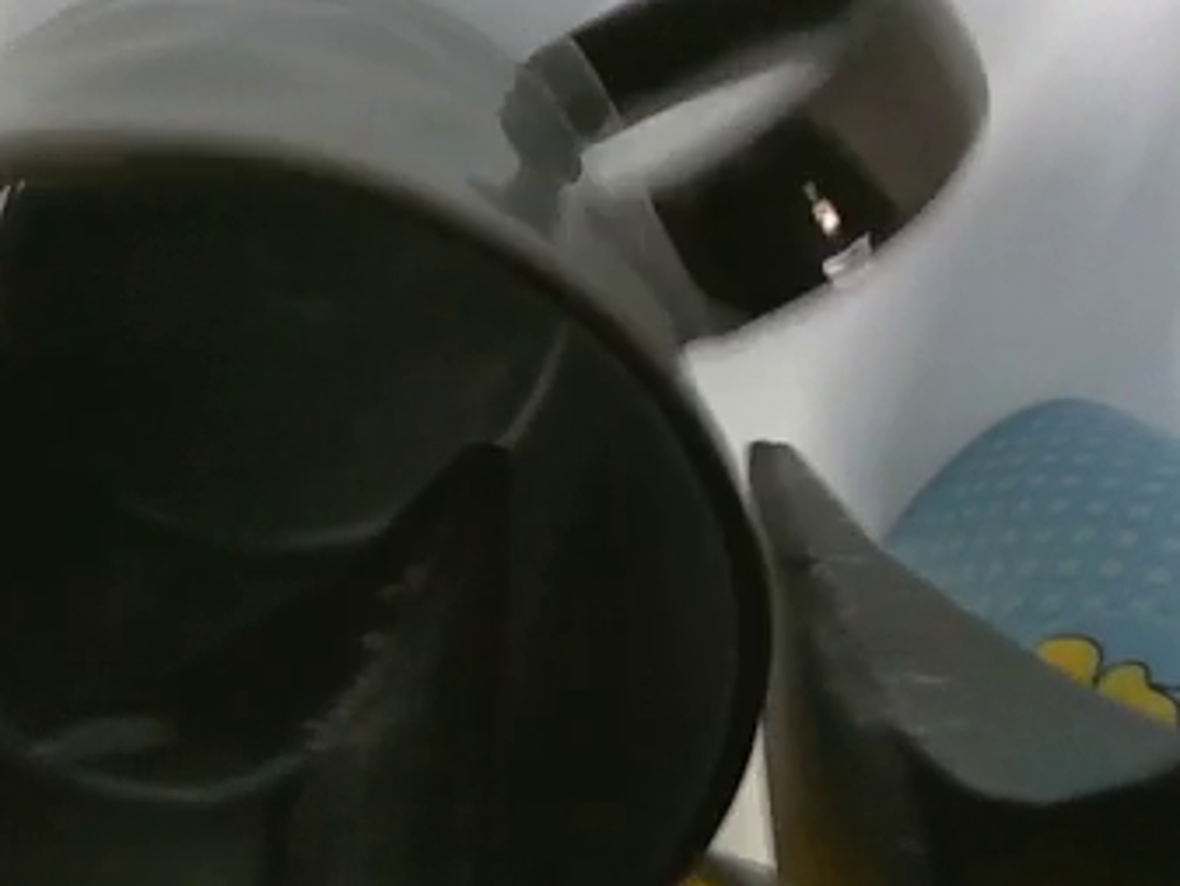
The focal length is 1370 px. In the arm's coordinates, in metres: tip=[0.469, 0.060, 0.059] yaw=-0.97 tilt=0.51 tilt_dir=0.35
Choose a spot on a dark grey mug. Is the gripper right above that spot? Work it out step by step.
Dark grey mug: at (138, 369)
Going straight down, the gripper lands at: (621, 470)
Gap right in the image ≈ -0.058 m
Gap up in the image ≈ 0.001 m
Image right, in the arm's axes = (cos(yaw), sin(yaw)) = (cos(-0.97), sin(-0.97)) = (0.565, -0.825)
Image up, in the arm's axes = (-sin(yaw), cos(yaw)) = (0.825, 0.565)
Move = gap right × image right + gap up × image up = -0.058 × (0.565, -0.825) + 0.001 × (0.825, 0.565) = (-0.032, 0.048) m
Target = tip + move = (0.469, 0.060) + (-0.032, 0.048) = (0.437, 0.108) m
Distance to move = √((-0.032)² + 0.048²) = 0.058 m
Lined up (within 0.02 m)? 0.058 ≥ 0.02, so no
